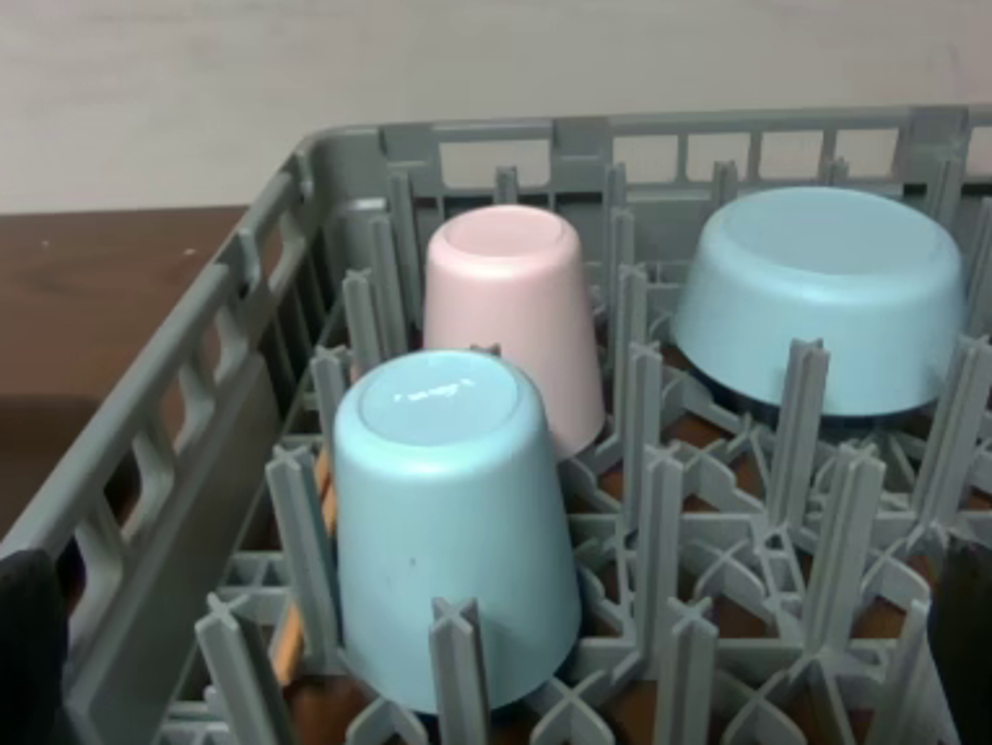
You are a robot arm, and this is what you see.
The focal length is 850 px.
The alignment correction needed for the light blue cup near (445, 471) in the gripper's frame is 1 centimeter to the left and 5 centimeters down.
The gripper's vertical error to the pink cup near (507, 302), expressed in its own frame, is 5 centimeters down.
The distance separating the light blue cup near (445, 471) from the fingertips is 11 centimeters.
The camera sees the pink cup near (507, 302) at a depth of 29 centimeters.
